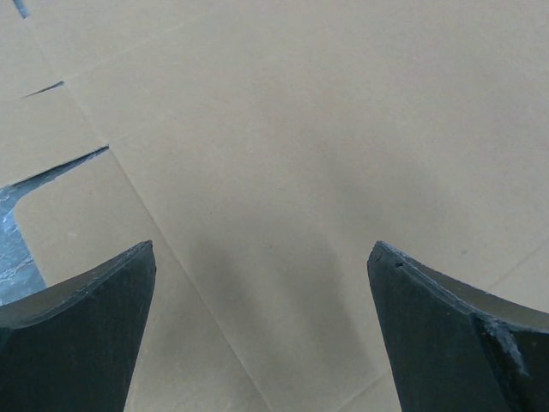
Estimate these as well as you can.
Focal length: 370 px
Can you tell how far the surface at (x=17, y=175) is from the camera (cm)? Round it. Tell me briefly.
From where the picture was taken, the surface at (x=17, y=175) is about 19 centimetres away.
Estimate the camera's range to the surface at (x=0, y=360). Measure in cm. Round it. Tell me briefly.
The camera sees the surface at (x=0, y=360) at a depth of 6 centimetres.
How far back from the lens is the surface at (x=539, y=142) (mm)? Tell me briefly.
The depth of the surface at (x=539, y=142) is 228 millimetres.
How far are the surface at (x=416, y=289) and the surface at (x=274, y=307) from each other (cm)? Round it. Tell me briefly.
The 3D distance between the surface at (x=416, y=289) and the surface at (x=274, y=307) comes to 9 centimetres.
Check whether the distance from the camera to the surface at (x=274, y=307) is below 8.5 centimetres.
no
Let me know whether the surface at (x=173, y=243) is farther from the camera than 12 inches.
no
